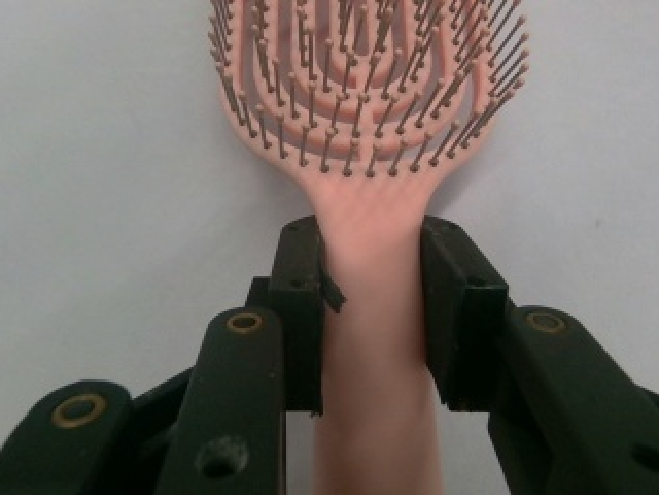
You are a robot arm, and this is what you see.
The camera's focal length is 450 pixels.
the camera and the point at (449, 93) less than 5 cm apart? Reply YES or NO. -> NO
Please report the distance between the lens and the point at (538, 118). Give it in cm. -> It's 13.4 cm away.
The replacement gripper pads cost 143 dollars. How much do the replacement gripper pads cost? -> The replacement gripper pads cost 143 dollars.
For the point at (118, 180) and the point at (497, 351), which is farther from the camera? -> Looks like the point at (118, 180).
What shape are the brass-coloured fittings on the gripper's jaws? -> Round rings
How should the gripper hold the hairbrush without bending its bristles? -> Grip it by the smooth handle and keep the jaws away from the bristles.
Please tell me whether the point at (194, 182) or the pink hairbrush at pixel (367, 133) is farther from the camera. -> the point at (194, 182)
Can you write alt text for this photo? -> A pink hairbrush on a pale surface with its handle between the two dark jaws of a gripper.
